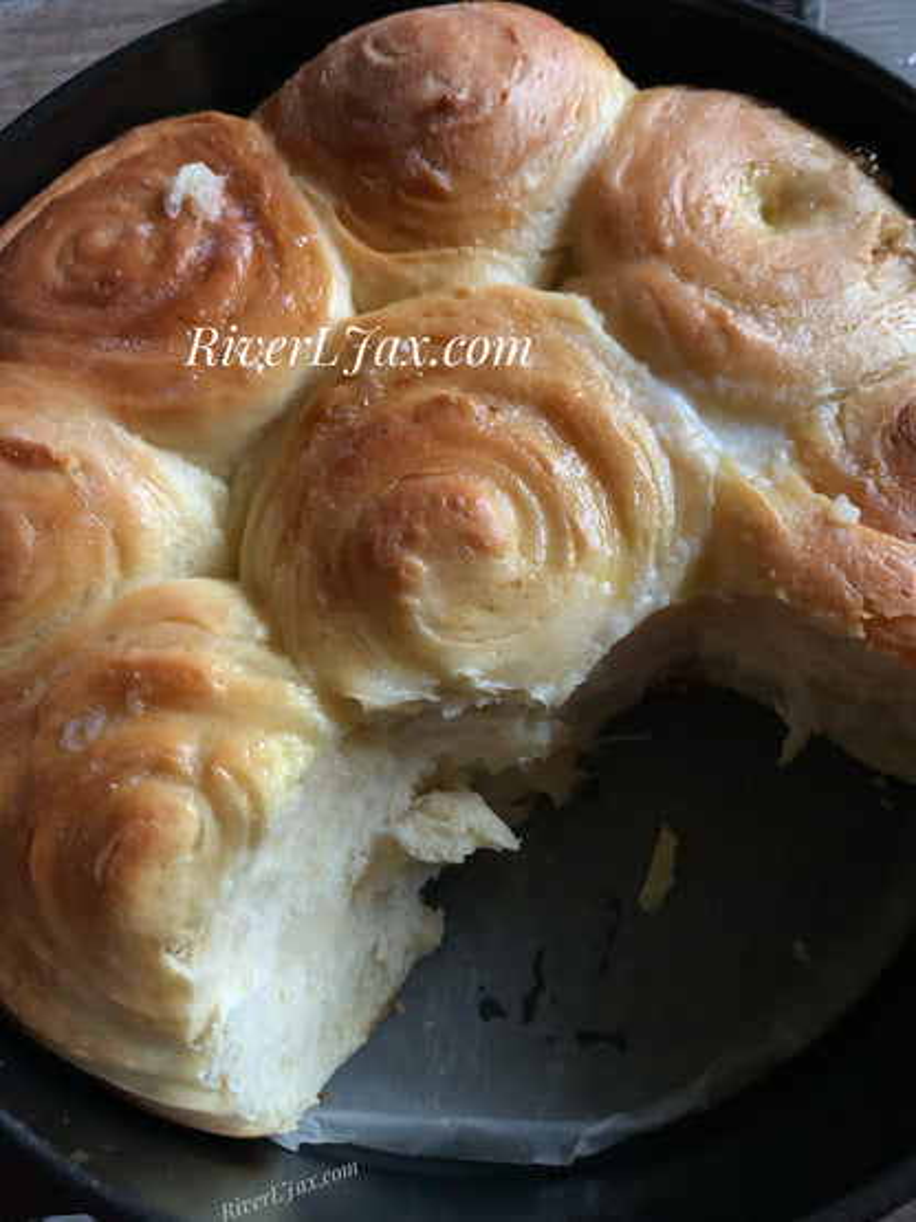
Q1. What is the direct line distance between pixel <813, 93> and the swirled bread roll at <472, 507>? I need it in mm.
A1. 146

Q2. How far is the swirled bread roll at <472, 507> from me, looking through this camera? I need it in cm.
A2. 33.5

